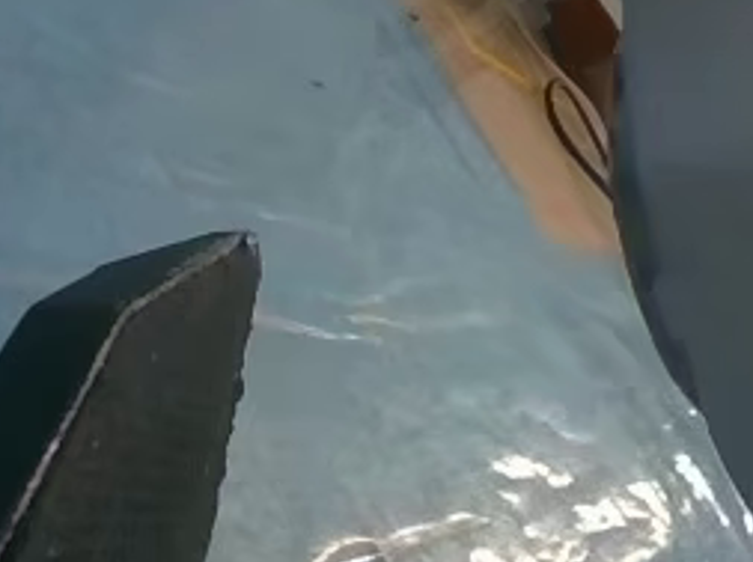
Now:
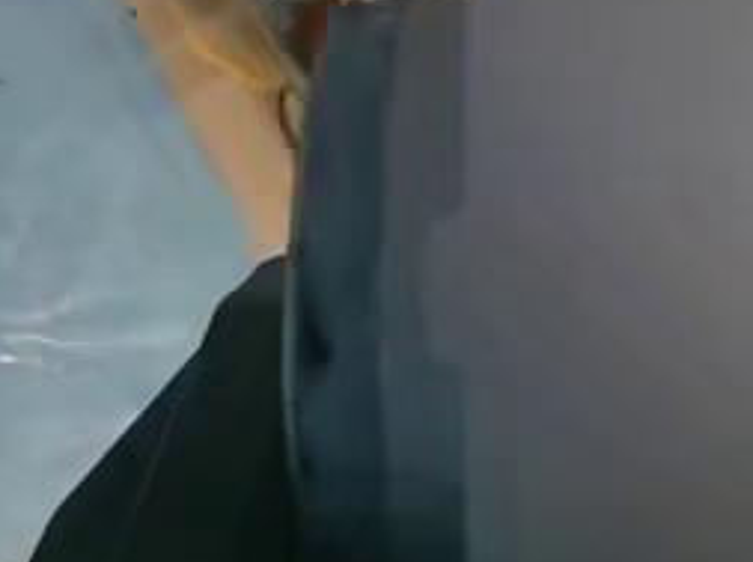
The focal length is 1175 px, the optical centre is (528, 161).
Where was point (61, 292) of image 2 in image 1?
[389, 277]
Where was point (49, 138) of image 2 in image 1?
[361, 135]
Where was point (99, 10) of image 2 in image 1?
[385, 17]
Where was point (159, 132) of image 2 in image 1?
[448, 129]
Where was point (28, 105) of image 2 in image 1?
[340, 106]
